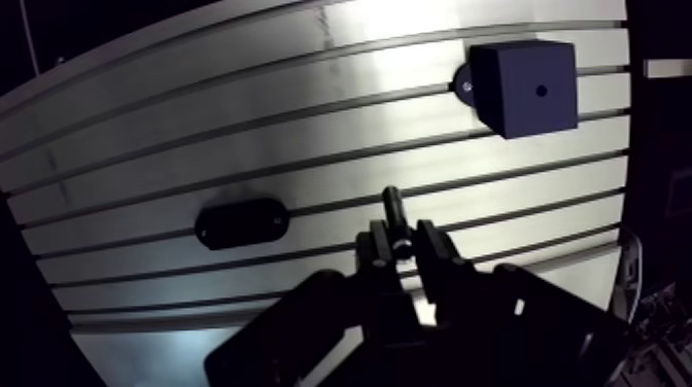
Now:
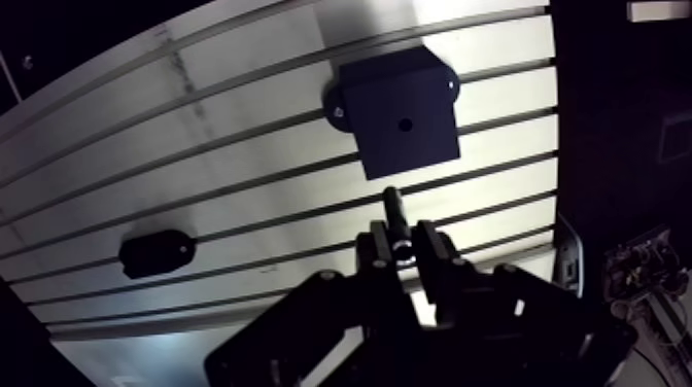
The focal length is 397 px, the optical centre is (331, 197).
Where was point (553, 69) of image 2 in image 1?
[627, 75]
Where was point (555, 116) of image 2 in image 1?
[627, 117]
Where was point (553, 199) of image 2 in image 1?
[621, 197]
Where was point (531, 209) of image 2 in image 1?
[602, 205]
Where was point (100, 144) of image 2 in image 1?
[209, 92]
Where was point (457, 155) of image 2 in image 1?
[574, 126]
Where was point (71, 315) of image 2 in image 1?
[105, 302]
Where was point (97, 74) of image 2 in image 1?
[226, 16]
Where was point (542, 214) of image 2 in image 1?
[610, 211]
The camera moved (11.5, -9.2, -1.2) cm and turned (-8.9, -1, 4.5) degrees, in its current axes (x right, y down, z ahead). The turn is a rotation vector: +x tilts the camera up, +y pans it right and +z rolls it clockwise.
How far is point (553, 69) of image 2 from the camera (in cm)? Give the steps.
Match in image 1: (627, 75)
Lens distortion: too large to triangulate
Depth by eye: about 31.5 cm
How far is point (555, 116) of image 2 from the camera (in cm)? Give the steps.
Match in image 1: (627, 117)
Lens distortion: too large to triangulate
Depth by eye: about 34.0 cm
